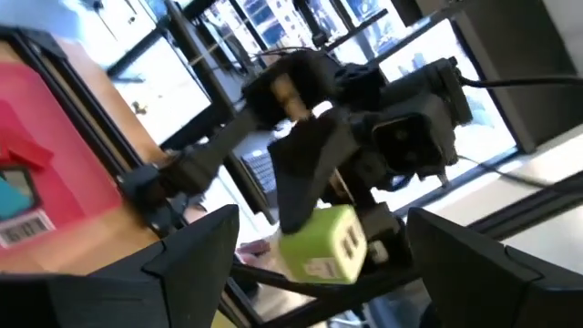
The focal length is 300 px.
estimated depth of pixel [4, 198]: 0.362 m
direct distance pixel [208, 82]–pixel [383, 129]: 0.790 m
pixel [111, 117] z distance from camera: 0.627 m
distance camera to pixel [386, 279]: 0.516 m
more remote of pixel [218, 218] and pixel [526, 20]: Pixel [526, 20]
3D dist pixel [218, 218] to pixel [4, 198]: 0.431 m
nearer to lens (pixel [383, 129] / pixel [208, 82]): Pixel [383, 129]
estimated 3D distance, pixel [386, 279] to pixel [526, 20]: 3.130 m
